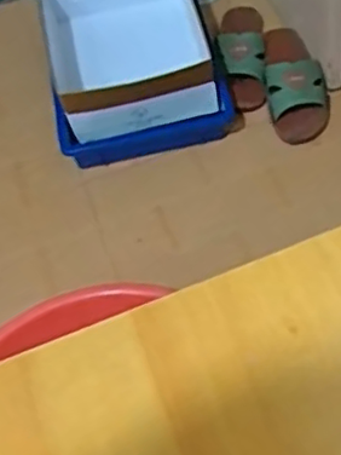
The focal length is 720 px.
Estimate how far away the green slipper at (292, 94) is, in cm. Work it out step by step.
Edges: (284, 28), (305, 143)
Physical size parallel to the image plane ≈ 17.9 cm
Apparent size = √((305 − 284)² + (143 − 28)²) = 117 px
Depth = focal length × physical size / apparent size = 720 × 17.9 / 117 = 110.2 cm
